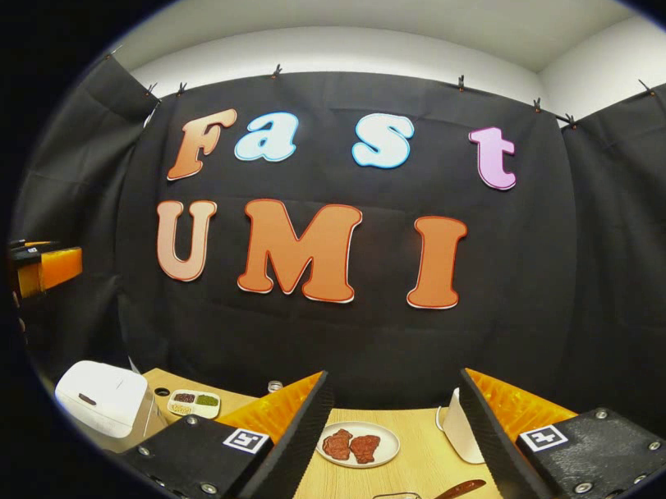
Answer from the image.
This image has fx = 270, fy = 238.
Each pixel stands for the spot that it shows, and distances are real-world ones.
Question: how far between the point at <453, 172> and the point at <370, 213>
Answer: About 31.8 cm

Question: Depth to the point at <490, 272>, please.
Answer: About 71.2 cm

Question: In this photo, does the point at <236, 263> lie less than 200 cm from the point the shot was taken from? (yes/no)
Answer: Yes

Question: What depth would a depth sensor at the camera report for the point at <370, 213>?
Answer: About 77.2 cm

